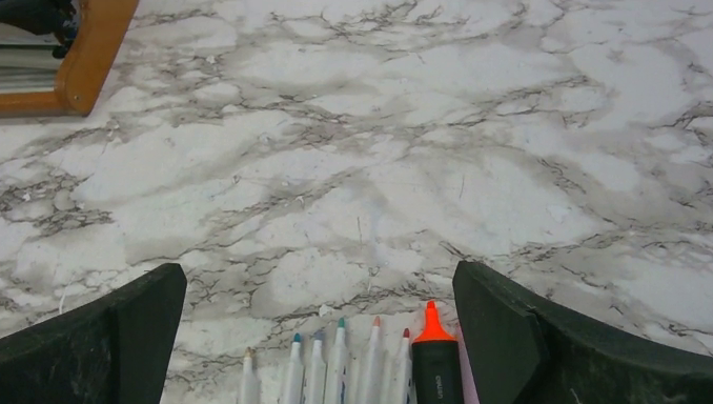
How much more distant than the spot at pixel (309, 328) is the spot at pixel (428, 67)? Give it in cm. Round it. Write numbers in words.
Eleven centimetres

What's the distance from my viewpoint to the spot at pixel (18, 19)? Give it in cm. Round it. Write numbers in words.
Forty centimetres

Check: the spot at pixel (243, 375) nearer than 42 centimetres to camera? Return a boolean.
True

